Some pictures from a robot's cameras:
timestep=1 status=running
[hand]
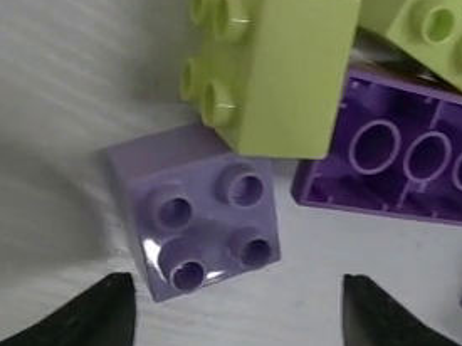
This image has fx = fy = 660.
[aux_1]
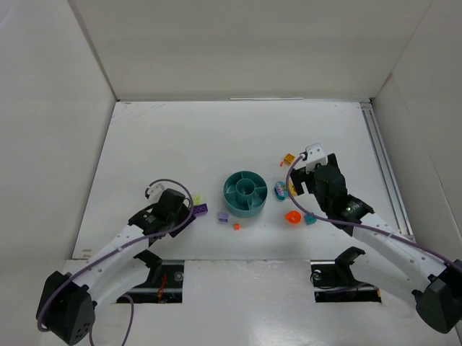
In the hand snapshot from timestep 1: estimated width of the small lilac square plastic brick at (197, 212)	0.032m.
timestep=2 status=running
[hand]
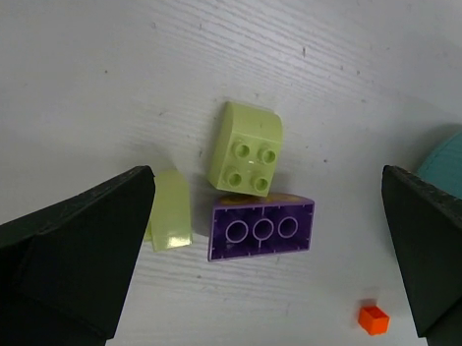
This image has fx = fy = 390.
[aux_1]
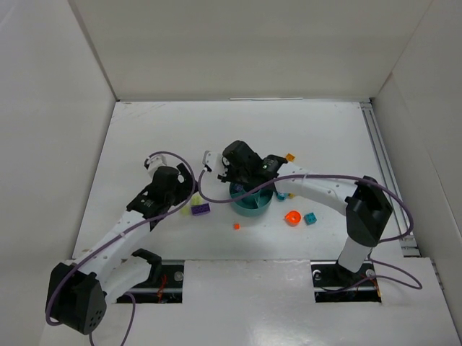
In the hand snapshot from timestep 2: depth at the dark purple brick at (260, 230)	0.225m.
